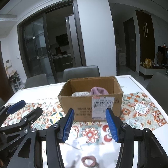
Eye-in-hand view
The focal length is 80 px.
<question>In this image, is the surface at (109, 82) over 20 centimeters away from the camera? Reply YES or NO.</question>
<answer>YES</answer>
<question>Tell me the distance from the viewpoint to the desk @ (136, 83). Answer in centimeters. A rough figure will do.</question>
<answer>53 centimeters</answer>
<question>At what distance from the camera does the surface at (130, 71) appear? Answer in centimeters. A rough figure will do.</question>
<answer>266 centimeters</answer>
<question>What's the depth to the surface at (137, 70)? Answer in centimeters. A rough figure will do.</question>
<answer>229 centimeters</answer>
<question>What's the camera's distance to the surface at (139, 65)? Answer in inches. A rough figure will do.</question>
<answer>81 inches</answer>
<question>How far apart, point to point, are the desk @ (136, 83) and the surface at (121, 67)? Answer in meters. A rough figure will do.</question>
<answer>2.89 meters</answer>
